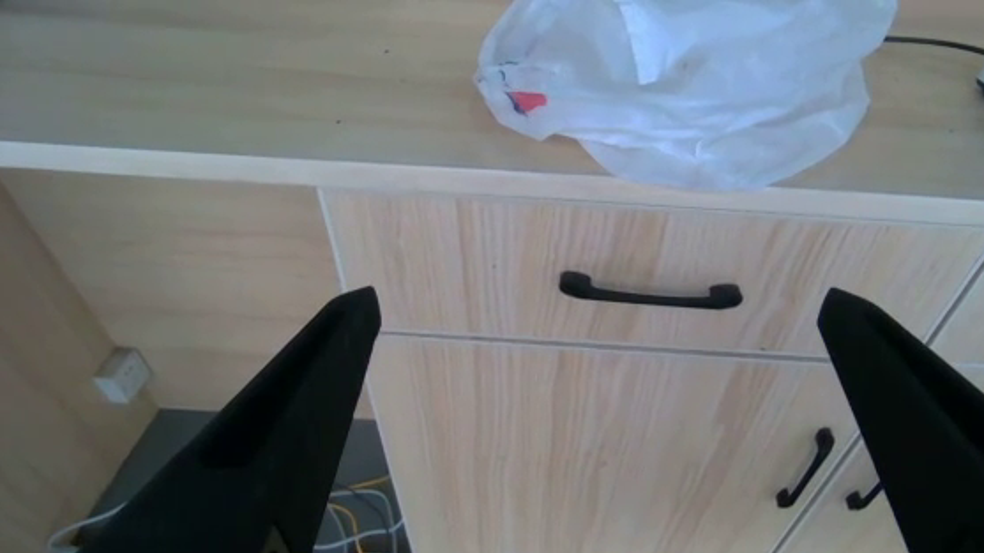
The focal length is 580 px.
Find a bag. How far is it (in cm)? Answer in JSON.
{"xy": [705, 80], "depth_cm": 29.3}
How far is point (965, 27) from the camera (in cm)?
63.1
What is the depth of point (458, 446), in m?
0.545
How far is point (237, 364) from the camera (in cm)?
114.9
